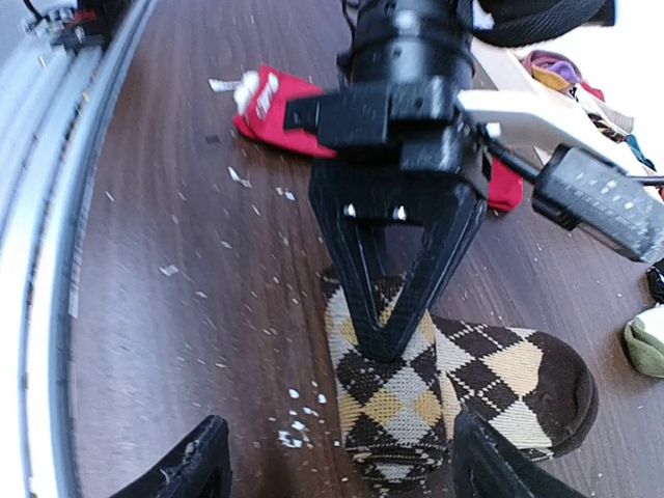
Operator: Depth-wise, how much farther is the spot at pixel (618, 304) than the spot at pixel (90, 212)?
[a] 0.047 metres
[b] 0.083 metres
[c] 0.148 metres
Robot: [b]
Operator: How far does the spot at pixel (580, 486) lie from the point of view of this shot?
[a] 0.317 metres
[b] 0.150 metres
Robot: [b]
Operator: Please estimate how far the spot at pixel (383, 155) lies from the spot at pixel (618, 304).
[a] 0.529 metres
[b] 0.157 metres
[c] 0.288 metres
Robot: [c]
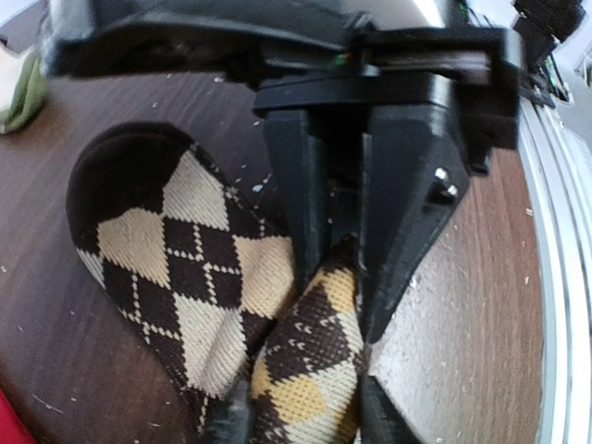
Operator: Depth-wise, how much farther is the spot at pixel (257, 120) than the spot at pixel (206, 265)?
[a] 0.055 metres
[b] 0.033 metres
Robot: [a]
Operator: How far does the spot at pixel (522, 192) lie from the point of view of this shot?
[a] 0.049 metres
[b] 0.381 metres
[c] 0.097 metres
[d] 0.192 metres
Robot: [d]
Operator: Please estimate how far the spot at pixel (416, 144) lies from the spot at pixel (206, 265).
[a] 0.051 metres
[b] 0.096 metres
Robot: [b]
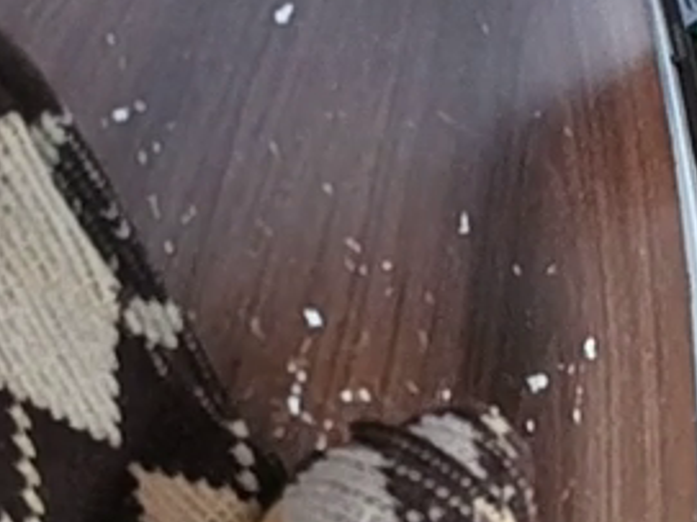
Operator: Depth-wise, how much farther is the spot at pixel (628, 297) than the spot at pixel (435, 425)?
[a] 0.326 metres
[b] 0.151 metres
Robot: [b]
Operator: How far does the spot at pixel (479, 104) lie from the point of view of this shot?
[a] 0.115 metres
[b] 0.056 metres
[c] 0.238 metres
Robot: [c]
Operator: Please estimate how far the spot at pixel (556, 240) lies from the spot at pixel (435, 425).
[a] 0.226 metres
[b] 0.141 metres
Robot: [b]
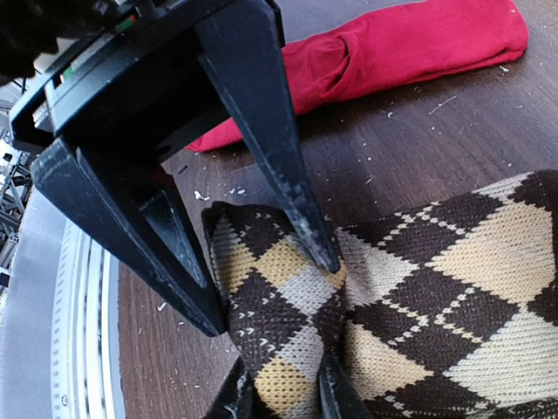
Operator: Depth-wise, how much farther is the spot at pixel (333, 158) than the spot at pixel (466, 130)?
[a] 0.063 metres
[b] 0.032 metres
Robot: [b]
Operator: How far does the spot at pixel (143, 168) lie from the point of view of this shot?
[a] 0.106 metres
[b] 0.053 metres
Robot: [a]
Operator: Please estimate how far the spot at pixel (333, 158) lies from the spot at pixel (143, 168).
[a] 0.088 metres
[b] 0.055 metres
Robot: [a]
